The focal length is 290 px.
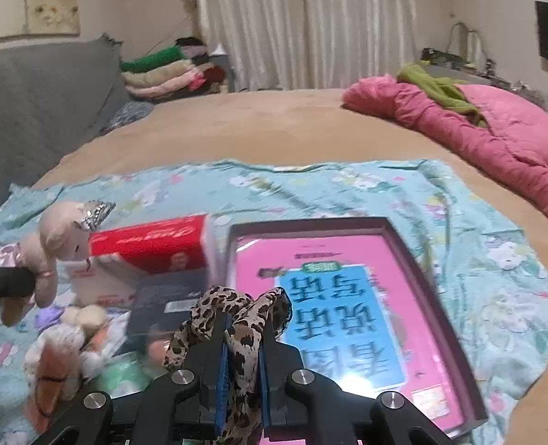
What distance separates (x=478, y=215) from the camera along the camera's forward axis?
425 millimetres

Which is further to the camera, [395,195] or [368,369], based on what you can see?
[395,195]

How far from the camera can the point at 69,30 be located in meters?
1.167

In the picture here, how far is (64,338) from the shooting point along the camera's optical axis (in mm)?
206

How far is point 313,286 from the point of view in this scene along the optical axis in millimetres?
321

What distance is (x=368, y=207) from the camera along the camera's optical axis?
0.475 meters

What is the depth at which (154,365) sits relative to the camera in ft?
0.620

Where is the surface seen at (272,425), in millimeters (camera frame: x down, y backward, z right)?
(51, -59, 1)

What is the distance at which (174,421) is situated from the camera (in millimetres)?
56

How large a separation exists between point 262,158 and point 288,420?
647 millimetres

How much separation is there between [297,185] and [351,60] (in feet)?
8.786

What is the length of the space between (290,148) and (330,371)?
0.595 metres

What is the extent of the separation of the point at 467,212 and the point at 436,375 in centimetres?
33.7

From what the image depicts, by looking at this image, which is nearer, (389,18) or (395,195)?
(395,195)

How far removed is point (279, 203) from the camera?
0.504m

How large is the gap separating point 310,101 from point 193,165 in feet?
2.839

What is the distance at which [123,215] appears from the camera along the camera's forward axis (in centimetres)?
49.9

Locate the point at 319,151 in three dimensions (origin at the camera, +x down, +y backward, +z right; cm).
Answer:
(-17.7, -70.4, 11.6)

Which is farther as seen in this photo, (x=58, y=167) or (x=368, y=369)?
(x=58, y=167)

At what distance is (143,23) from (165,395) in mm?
3101

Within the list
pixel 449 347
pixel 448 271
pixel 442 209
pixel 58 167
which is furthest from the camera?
pixel 58 167

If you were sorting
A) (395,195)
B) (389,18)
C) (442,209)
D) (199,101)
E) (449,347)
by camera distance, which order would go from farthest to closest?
(389,18) > (199,101) > (395,195) > (442,209) > (449,347)

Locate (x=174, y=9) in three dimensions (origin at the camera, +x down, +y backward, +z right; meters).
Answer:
(-2.103, -2.099, -0.885)
